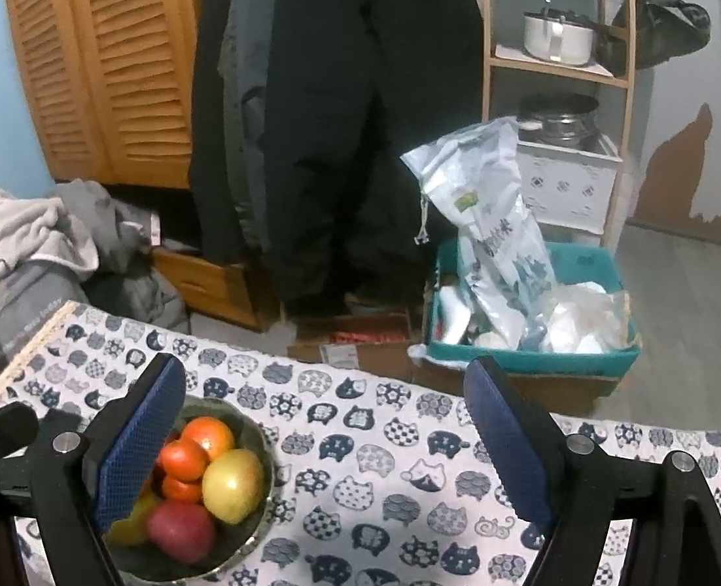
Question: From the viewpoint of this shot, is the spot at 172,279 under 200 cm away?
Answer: yes

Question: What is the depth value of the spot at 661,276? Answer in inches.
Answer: 46.4 in

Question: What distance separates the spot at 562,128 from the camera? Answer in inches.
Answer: 28.4 in

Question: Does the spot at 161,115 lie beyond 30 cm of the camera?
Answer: yes

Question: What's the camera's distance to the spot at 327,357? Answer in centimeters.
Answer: 82.2 cm

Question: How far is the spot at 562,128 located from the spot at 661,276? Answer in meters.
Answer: 0.865 m

